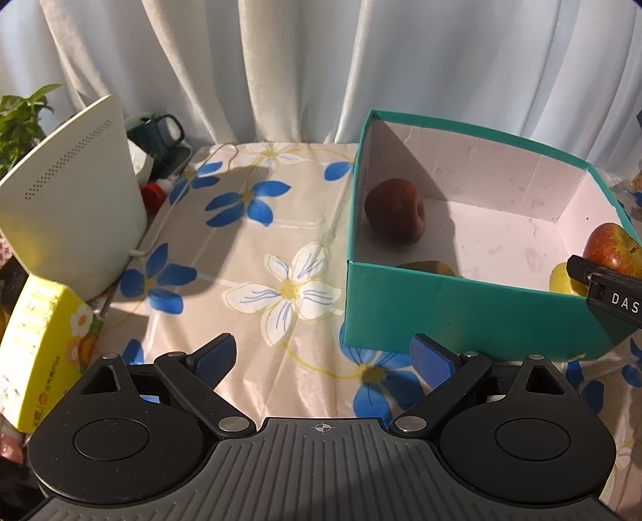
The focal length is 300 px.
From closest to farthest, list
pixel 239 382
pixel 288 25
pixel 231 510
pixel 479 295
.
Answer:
1. pixel 231 510
2. pixel 479 295
3. pixel 239 382
4. pixel 288 25

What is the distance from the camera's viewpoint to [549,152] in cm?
25.0

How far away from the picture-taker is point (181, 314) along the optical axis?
25.7 centimetres

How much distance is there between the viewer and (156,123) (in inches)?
14.72

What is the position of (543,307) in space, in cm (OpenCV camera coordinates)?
(13.4, 2.6, 14.3)

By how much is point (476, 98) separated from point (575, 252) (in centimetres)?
26.5

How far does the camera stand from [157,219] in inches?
13.42

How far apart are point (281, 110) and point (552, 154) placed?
0.357 m

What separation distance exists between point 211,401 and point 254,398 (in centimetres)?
15.8

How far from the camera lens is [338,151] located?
0.413 m

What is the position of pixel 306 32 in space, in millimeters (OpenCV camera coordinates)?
(-18, -285, 287)

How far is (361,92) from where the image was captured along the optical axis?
35.2 cm

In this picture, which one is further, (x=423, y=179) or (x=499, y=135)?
(x=423, y=179)

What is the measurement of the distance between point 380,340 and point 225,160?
34.4 centimetres

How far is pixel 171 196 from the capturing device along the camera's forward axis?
366mm

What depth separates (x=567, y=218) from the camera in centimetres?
29.2

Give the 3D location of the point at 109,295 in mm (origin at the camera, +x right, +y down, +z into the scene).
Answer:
(-241, 36, 278)

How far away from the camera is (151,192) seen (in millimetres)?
348

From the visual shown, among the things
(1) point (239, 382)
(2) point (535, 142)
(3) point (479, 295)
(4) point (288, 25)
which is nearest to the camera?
(3) point (479, 295)

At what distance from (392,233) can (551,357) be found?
0.191 metres

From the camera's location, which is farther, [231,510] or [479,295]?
[479,295]

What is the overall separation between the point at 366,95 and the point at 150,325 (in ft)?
1.242

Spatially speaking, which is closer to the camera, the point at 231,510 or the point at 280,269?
the point at 231,510
